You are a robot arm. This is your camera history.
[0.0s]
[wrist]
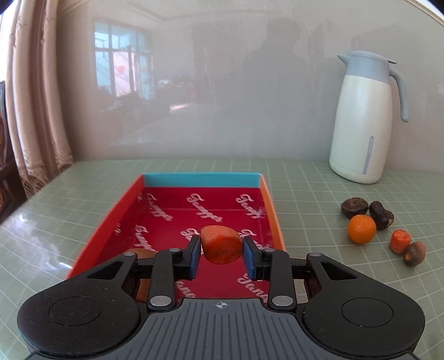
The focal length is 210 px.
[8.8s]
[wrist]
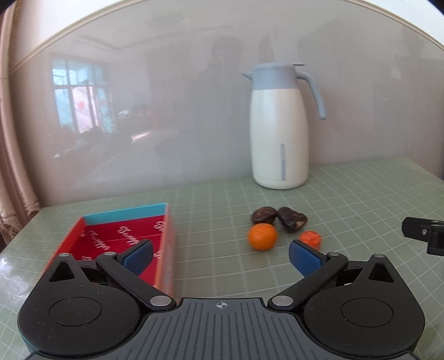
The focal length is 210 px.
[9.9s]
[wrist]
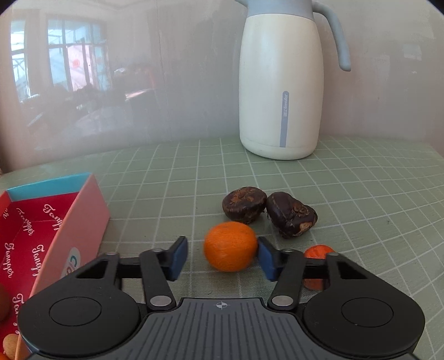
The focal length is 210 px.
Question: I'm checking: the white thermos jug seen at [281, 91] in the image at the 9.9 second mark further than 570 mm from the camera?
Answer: No

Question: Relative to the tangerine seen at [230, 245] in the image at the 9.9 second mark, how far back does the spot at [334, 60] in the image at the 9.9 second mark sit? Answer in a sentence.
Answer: With the tangerine seen at [230, 245] in the image at the 9.9 second mark set to zero depth, the spot at [334, 60] in the image at the 9.9 second mark sits at 165 mm.

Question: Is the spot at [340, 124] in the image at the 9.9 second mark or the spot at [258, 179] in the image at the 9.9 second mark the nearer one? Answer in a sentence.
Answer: Between the spot at [258, 179] in the image at the 9.9 second mark and the spot at [340, 124] in the image at the 9.9 second mark, the nearer to the camera turns out to be the spot at [258, 179] in the image at the 9.9 second mark.

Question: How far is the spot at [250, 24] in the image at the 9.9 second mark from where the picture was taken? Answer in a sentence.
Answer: The range from the camera to the spot at [250, 24] in the image at the 9.9 second mark is 207 mm.

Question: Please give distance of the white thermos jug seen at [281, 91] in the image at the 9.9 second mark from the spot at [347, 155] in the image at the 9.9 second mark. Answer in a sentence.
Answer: The spot at [347, 155] in the image at the 9.9 second mark lies at a distance from the white thermos jug seen at [281, 91] in the image at the 9.9 second mark of about 164 mm.

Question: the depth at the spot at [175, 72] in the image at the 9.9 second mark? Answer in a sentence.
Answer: From where the picture was taken, the spot at [175, 72] in the image at the 9.9 second mark is about 321 mm away.

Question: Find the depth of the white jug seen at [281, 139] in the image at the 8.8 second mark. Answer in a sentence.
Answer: The white jug seen at [281, 139] in the image at the 8.8 second mark sits 379 mm from the camera.

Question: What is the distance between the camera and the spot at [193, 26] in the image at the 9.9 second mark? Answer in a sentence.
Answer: In camera coordinates, the spot at [193, 26] in the image at the 9.9 second mark has a depth of 274 mm.

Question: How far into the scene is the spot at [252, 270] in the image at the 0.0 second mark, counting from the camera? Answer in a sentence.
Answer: The depth of the spot at [252, 270] in the image at the 0.0 second mark is 99 mm.

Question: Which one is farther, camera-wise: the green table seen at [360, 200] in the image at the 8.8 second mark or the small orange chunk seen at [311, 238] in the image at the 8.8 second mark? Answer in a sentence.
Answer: Of the green table seen at [360, 200] in the image at the 8.8 second mark and the small orange chunk seen at [311, 238] in the image at the 8.8 second mark, the one sitting further away is the green table.

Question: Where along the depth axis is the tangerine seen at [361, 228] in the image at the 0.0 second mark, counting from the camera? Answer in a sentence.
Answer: The z-distance from the camera to the tangerine seen at [361, 228] in the image at the 0.0 second mark is 201 mm.

